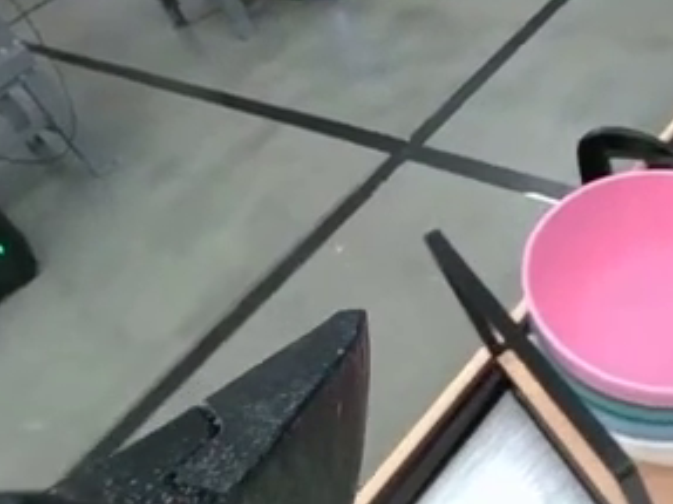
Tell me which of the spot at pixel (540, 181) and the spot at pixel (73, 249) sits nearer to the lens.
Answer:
the spot at pixel (540, 181)
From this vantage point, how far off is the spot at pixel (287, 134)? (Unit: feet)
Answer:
8.5 ft
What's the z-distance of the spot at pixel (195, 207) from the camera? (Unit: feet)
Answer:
8.2 ft
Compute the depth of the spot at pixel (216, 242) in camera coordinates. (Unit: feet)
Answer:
7.6 ft
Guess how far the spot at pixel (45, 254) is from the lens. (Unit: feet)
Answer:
8.7 ft
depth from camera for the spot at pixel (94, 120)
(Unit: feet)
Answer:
10.6 ft
